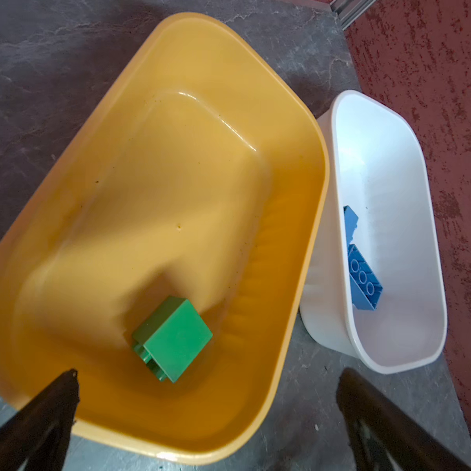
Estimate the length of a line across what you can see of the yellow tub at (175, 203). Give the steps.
Real size ≈ 16.3 cm
Edges: (51, 169), (290, 334)
Size in the image = √((290 − 51)² + (334 − 169)²) = 290 px
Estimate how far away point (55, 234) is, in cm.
16.2
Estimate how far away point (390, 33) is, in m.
0.41
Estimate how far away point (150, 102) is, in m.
0.22
